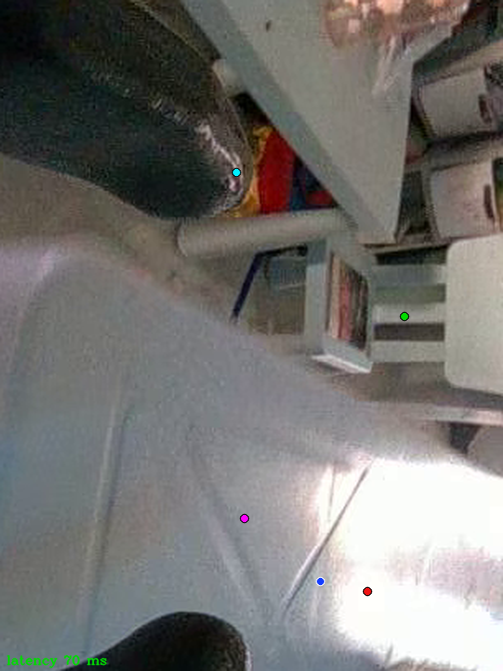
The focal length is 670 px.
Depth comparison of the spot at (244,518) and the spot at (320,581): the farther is the spot at (320,581).
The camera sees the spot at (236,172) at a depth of 9.1 centimeters.
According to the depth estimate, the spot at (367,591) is 30.5 centimeters from the camera.
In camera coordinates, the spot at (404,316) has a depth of 142.6 centimeters.
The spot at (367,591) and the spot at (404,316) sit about 116.5 centimeters from each other.
